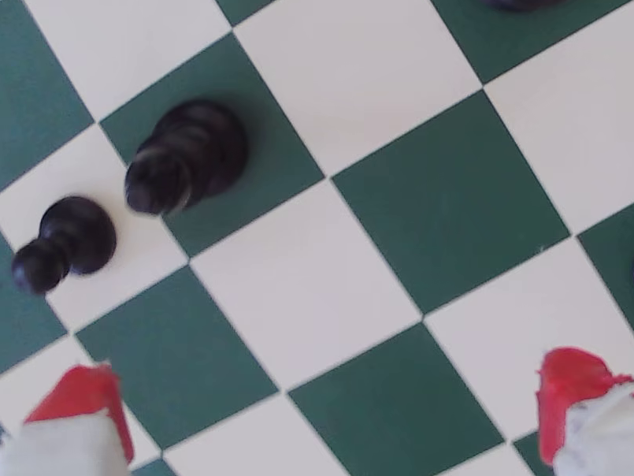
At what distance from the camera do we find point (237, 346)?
0.218 meters

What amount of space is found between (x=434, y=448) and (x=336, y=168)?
0.226 ft

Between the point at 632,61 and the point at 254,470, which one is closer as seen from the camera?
the point at 632,61

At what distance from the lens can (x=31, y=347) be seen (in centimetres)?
22.7

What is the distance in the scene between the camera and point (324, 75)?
0.196 m

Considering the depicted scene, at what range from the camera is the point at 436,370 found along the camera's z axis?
213 millimetres

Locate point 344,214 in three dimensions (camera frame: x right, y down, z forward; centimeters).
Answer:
(0.6, -0.5, 20.5)

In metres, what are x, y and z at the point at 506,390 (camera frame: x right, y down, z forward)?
(0.042, 0.034, 0.212)

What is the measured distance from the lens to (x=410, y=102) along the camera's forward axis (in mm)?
195

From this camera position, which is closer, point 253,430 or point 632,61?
point 632,61

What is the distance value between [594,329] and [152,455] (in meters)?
0.110

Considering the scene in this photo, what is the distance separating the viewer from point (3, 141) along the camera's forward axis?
21.1cm

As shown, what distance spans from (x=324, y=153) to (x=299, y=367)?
0.050 meters

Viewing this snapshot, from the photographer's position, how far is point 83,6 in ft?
0.653

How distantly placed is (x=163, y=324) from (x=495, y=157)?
84 mm

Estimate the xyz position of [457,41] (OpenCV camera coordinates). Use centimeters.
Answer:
(2.8, -3.9, 19.0)

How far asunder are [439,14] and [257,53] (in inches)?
1.49

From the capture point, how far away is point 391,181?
20.1 centimetres

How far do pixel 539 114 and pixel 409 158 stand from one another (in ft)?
0.092

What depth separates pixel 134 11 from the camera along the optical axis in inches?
7.78
